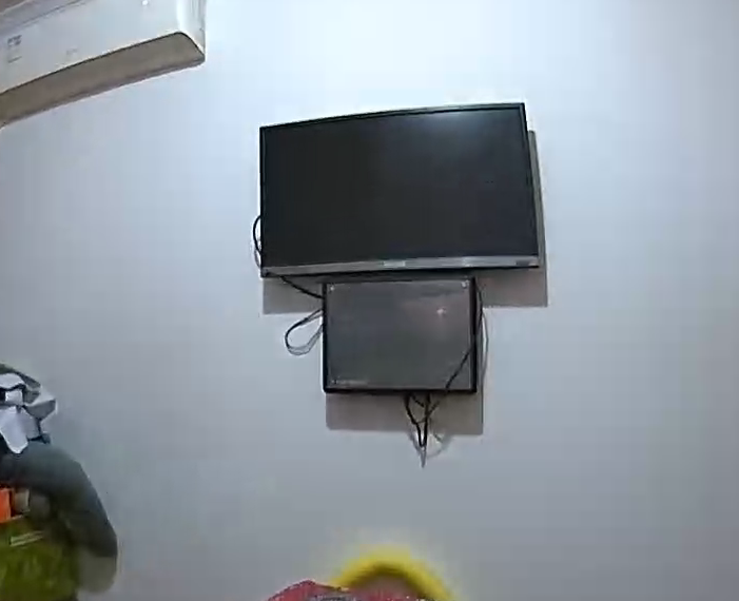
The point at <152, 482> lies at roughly 71.7 in from the camera.
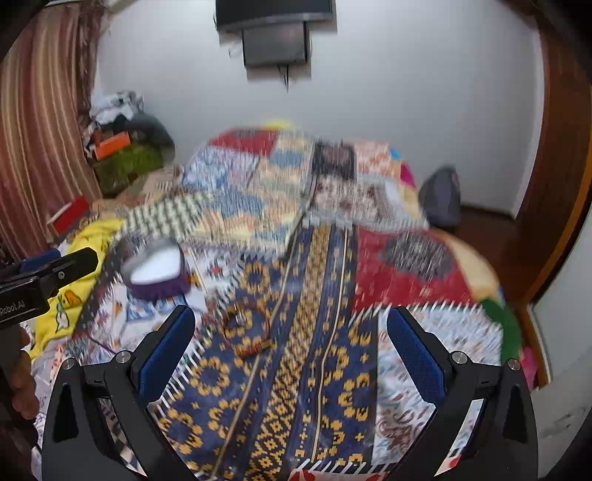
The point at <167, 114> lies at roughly 55.2 in from the camera.
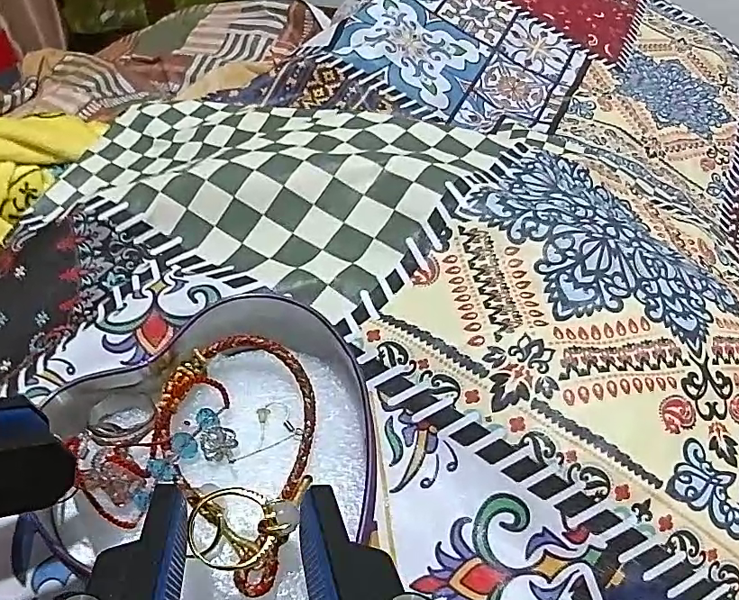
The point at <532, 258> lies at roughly 8.2 in from the camera.
